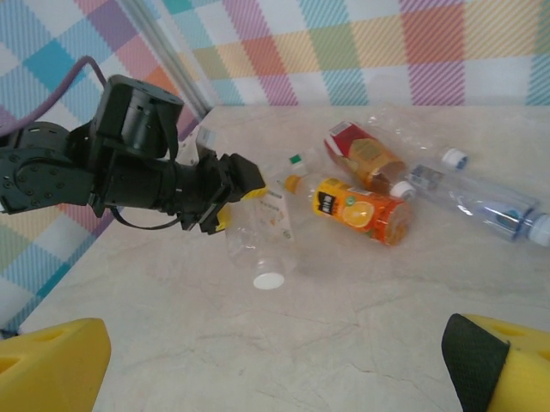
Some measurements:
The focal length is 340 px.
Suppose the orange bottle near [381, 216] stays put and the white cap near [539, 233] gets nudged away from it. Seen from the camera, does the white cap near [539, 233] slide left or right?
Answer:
right
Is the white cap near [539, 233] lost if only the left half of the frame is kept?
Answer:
yes
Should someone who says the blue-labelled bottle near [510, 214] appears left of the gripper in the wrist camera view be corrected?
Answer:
yes
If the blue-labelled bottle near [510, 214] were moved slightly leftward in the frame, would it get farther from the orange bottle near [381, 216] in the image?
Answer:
no
